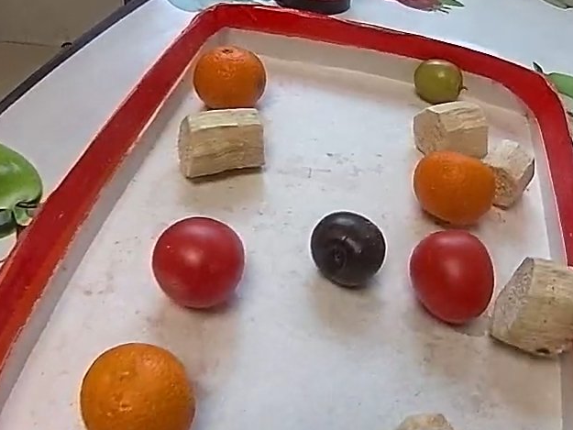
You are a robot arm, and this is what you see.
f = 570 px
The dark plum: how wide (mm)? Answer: around 28 millimetres
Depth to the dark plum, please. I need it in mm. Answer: around 201 millimetres
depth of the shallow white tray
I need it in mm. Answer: around 227 millimetres
